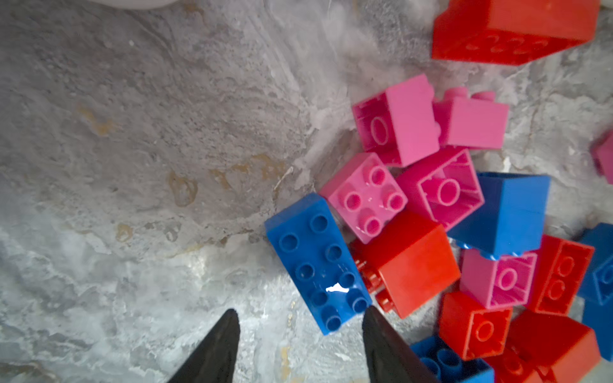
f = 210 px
### Would tapping the blue square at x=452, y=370 from the left move it closer to the middle of the image?
Options: yes | no
no

### Which direction, left or right in the image, do you nudge the small blue studded plastic brick at x=303, y=232 to move it farther from the blue square?
Options: right | left
left

